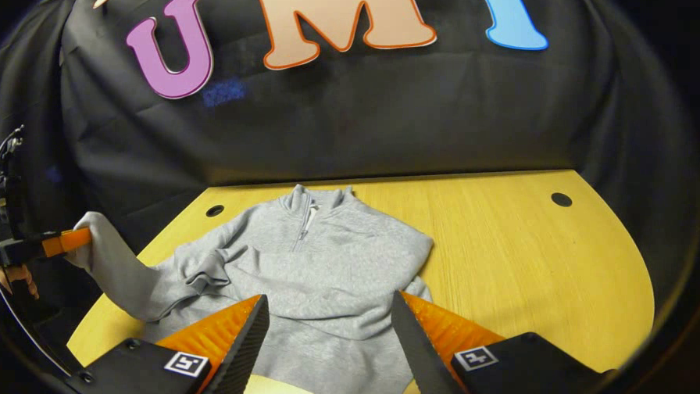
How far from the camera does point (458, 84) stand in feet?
1.483

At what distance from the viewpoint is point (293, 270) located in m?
0.402

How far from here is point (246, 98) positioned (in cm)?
51.5

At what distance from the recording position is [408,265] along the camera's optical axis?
0.332 meters

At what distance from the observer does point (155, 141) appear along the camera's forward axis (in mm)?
583

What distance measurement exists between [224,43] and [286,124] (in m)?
0.282

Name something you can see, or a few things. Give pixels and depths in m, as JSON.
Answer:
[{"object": "yellow wooden table", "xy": [531, 259], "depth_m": 0.317}, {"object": "grey zip-neck sweatshirt", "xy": [319, 275], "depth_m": 0.374}]

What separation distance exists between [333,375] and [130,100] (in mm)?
846

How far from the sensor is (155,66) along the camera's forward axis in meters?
0.405

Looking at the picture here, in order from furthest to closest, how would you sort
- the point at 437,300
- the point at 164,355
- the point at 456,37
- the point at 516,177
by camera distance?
1. the point at 516,177
2. the point at 456,37
3. the point at 437,300
4. the point at 164,355

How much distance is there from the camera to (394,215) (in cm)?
49.4

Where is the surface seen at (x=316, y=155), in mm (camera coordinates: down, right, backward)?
(-116, -83, -610)

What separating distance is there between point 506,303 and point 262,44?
69.4 centimetres

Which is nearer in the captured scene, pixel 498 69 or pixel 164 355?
pixel 164 355

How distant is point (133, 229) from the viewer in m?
0.634

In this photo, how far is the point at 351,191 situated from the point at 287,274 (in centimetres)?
27.1

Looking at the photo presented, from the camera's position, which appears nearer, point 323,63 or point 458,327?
point 458,327

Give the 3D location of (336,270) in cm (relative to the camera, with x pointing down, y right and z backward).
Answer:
(12.9, -2.0, -37.4)
